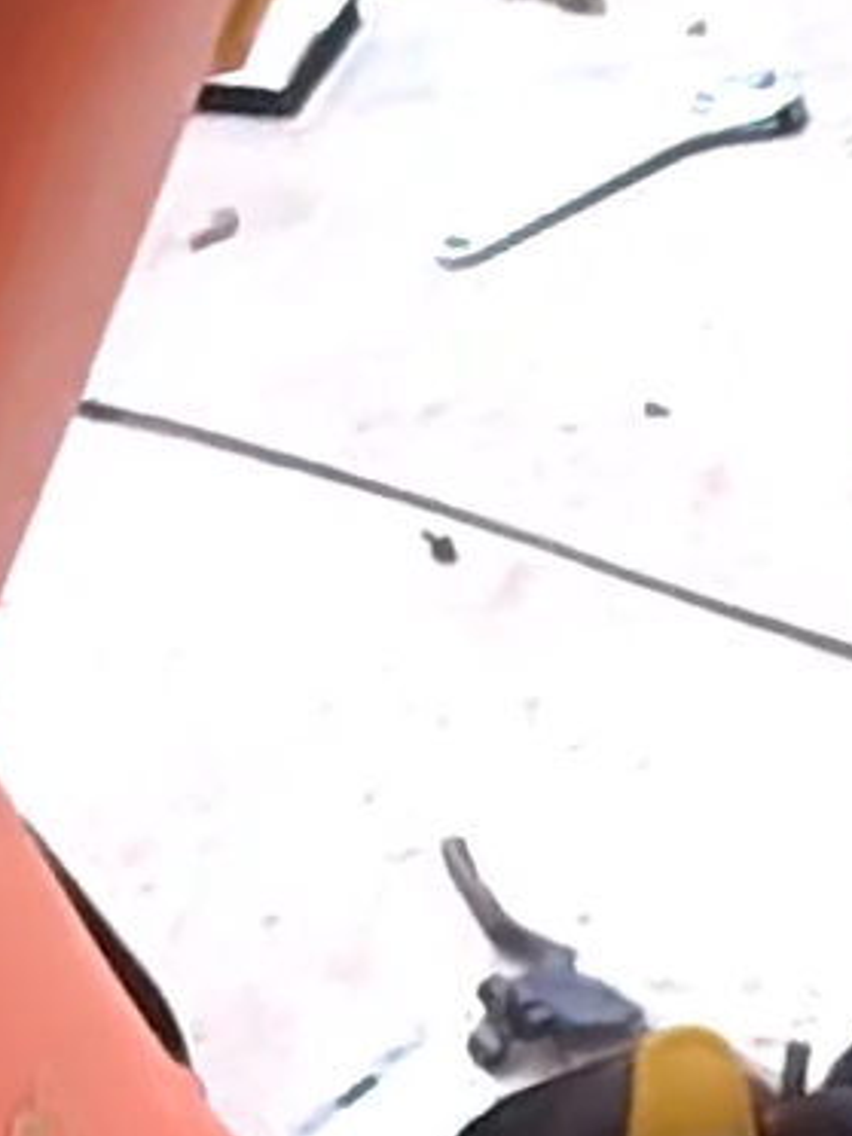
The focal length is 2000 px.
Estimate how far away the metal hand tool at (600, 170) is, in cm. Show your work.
Opposite edges: (441, 241), (805, 90)
Physical span parallel to the image plane: about 30.7 cm
Apparent span = sqrt((805 - 441)^2 + (241 - 90)^2) = 394 px
Distance from the camera = focal length * physical span / apparent span = 2000 * 30.7 / 394 = 155.8 cm
